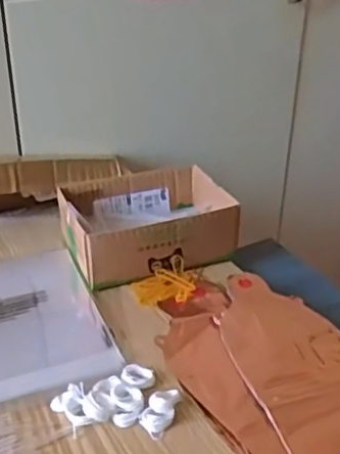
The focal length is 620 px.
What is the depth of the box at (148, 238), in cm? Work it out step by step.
Edge pixels: (63, 238), (240, 210)
True size ≈ 21.0 cm
Apparent size = √((240 − 63)² + (238 − 210)²) = 179 px
Distance from the camera = focal length × true size ÷ apparent size = 620 × 21.0 ÷ 179 = 72.7 cm
